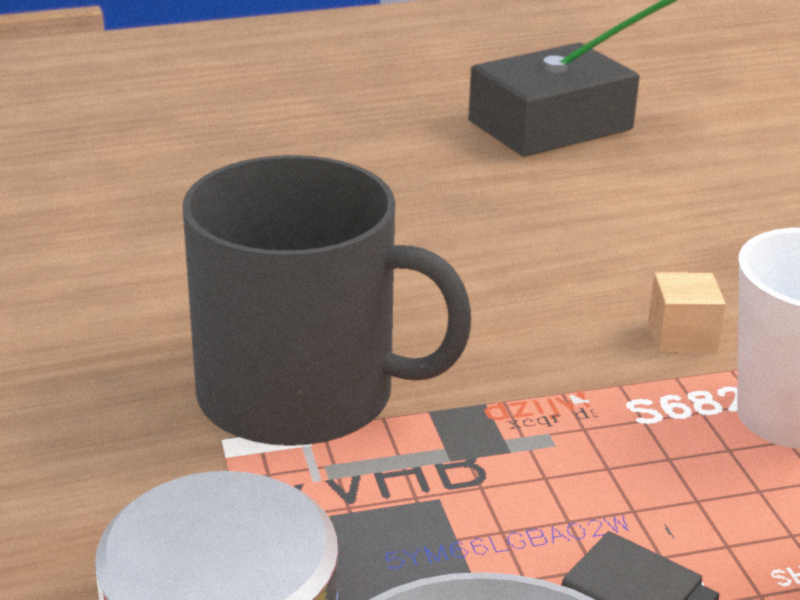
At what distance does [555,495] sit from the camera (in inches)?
22.06

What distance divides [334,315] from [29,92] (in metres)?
0.43

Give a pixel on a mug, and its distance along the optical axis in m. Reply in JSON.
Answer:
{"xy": [302, 309], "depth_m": 0.549}

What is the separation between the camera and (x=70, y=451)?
581 millimetres

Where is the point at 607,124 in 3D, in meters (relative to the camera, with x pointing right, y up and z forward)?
(0.129, 0.109, 0.849)

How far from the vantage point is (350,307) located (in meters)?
0.56

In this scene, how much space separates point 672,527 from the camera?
545mm

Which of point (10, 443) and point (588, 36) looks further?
point (588, 36)

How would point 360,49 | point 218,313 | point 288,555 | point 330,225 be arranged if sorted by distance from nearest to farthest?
point 288,555 < point 218,313 < point 330,225 < point 360,49

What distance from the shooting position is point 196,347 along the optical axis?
23.16 inches

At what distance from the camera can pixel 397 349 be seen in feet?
2.14

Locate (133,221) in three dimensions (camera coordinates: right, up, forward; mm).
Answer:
(-147, 43, 754)

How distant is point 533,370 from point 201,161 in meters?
0.28

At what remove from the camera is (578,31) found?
1016 mm

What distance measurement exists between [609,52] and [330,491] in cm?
52.5

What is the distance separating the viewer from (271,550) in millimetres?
478

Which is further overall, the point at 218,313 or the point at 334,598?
the point at 218,313

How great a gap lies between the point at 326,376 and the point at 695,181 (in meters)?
0.33
